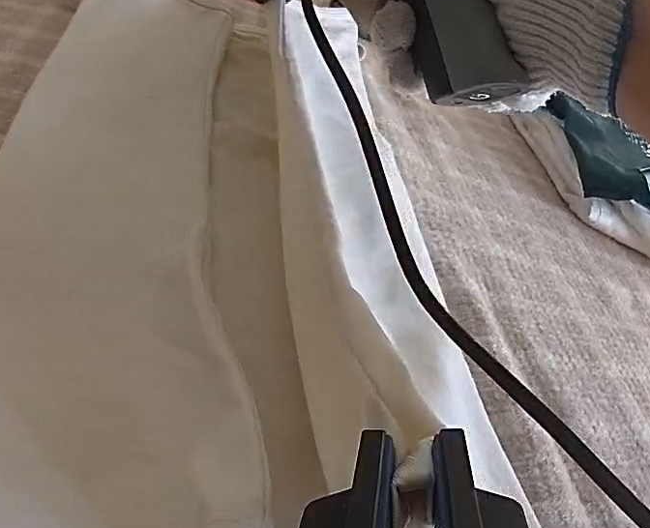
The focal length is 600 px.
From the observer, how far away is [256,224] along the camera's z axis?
24.4cm

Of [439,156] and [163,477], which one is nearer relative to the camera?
[163,477]

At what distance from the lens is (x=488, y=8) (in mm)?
190

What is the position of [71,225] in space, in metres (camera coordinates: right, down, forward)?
(-0.093, -0.014, 0.202)

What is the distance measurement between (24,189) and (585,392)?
9.98 inches

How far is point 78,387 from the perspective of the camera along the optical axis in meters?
0.16

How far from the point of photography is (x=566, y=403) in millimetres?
236

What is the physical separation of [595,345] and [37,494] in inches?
10.44

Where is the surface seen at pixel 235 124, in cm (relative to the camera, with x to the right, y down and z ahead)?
(-4.7, -7.1, 29.7)

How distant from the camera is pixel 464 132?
44.4 cm

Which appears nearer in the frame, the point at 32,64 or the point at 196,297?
the point at 196,297

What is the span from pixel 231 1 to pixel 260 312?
35.9 centimetres

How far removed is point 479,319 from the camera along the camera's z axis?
9.92 inches

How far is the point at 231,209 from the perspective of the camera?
0.803 feet

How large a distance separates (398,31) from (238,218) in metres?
0.10

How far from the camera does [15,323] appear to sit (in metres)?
0.16

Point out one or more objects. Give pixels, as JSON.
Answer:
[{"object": "black cable", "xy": [520, 385]}]

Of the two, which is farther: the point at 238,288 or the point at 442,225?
the point at 442,225
